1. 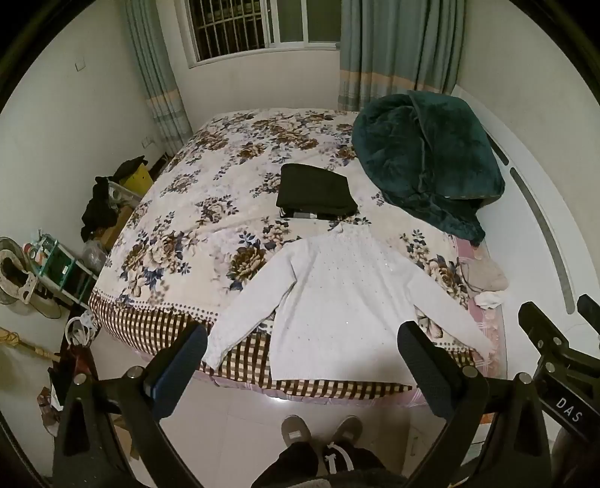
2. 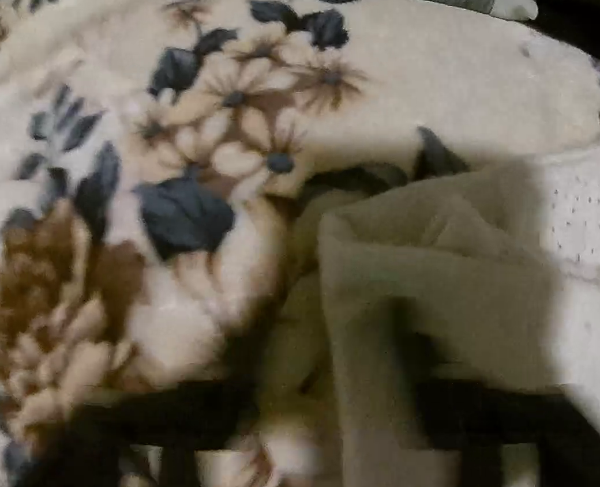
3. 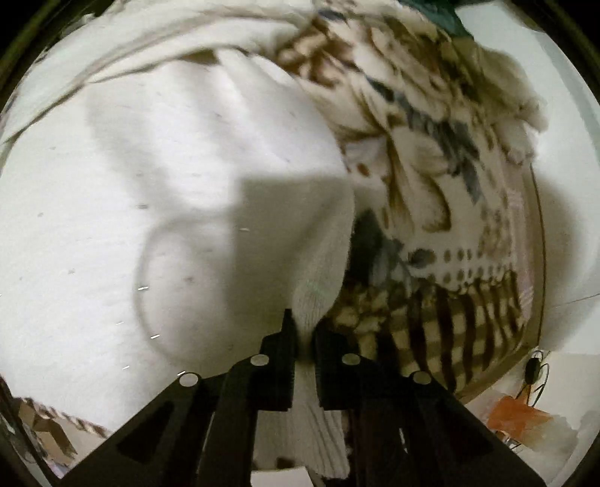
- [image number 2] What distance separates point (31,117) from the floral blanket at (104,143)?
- Looks like 0.086 m.
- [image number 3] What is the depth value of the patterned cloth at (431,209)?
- About 0.154 m from the camera.
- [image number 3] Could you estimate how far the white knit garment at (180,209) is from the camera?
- That's 0.127 m.
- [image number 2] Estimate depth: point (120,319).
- Point (120,319) sits about 0.164 m away.
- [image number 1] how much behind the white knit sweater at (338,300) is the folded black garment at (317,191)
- That's about 0.177 m.
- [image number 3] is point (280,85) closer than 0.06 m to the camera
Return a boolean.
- False
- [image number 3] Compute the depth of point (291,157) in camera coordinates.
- Depth: 0.136 m.
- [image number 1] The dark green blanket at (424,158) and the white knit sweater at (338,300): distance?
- I get 0.793 m.
